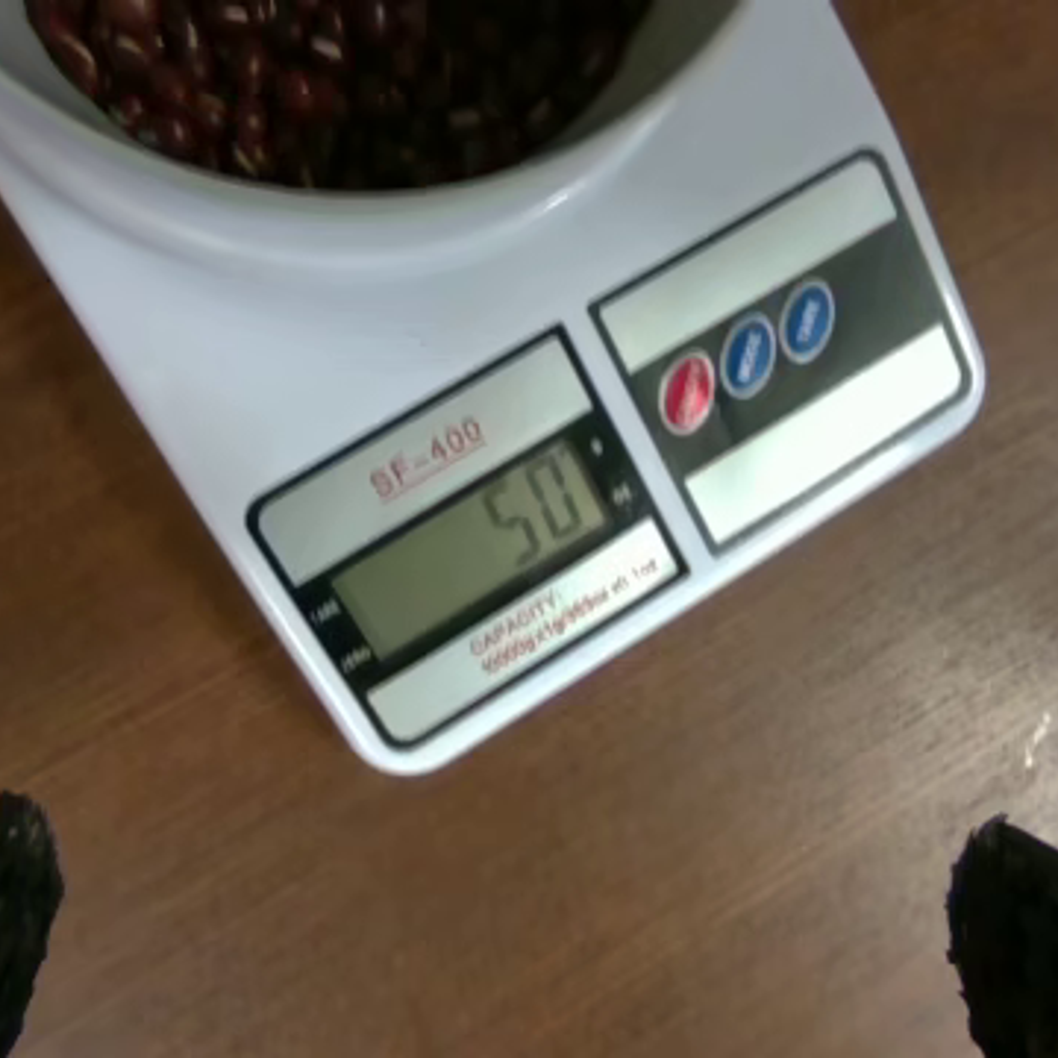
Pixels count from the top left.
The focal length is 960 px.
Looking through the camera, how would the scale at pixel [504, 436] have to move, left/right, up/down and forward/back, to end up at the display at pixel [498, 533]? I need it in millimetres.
Left 1 mm; down 18 mm; forward 2 mm.
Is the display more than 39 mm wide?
No.
